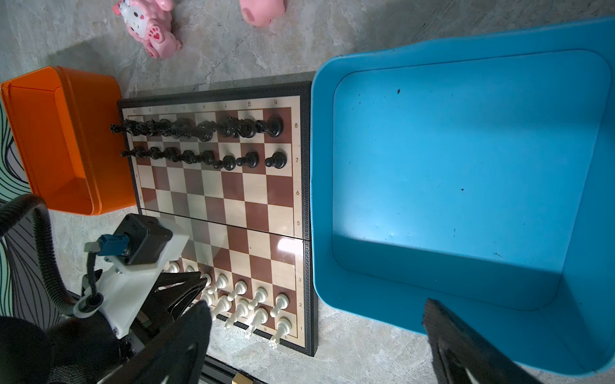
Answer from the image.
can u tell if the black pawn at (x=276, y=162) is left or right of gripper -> left
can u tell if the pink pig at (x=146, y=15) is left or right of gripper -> left
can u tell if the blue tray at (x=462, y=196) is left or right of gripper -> right
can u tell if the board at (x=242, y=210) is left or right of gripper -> left
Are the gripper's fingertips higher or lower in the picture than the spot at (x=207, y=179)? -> lower
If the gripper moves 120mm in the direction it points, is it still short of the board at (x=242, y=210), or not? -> yes
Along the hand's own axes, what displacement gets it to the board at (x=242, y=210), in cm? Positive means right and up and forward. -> [-8.3, -4.6, 15.4]
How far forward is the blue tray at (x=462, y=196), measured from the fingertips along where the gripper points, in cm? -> 9.4
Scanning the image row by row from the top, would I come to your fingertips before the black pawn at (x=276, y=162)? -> no
